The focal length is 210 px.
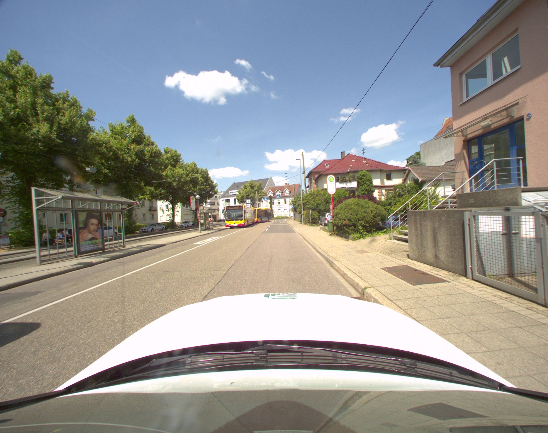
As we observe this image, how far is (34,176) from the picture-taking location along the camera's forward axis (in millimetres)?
15254

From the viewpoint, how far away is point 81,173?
18.5 meters

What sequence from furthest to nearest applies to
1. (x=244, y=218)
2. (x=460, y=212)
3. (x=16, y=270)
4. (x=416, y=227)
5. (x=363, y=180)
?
(x=363, y=180), (x=244, y=218), (x=16, y=270), (x=416, y=227), (x=460, y=212)

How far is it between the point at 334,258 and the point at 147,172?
96.7 feet

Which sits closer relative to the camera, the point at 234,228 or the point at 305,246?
the point at 305,246

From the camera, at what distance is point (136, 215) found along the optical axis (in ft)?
142

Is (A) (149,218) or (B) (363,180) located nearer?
(B) (363,180)

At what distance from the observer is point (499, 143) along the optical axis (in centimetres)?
718

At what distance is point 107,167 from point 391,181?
37.1 m

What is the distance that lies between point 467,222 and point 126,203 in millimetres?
12966

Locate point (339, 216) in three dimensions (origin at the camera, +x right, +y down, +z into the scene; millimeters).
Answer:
(3154, 43, 10424)

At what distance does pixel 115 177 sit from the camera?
23.4 metres

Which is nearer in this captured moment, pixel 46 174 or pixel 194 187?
pixel 46 174

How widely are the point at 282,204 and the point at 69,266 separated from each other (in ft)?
236

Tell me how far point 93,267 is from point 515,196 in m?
12.1

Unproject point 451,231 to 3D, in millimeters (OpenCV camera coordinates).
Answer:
(3456, 323, 4089)

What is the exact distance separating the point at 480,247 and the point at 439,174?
19.1ft

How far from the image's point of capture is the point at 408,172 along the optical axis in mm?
30494

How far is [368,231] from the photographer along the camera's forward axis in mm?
9542

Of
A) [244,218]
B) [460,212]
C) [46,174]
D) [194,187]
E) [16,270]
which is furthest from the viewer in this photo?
[194,187]

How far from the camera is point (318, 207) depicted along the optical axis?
2747 centimetres

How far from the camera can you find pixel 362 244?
7918 mm

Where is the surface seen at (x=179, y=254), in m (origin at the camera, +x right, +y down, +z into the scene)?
(-4.11, 1.63, 8.58)
